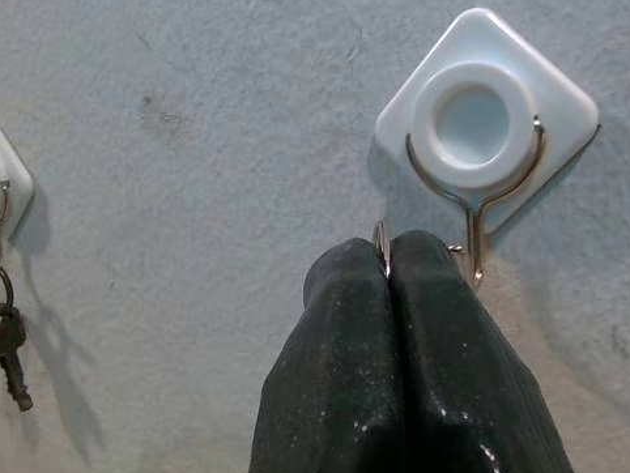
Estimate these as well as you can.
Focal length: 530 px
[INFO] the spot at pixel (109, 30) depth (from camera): 190 millimeters
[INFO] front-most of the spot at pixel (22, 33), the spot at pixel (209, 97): The spot at pixel (209, 97)
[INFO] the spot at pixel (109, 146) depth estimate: 203 millimeters
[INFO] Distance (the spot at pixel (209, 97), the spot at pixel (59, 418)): 186 millimeters
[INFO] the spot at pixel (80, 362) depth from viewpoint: 246 millimeters
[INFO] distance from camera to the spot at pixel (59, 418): 265 millimeters
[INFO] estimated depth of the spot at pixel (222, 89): 168 millimeters
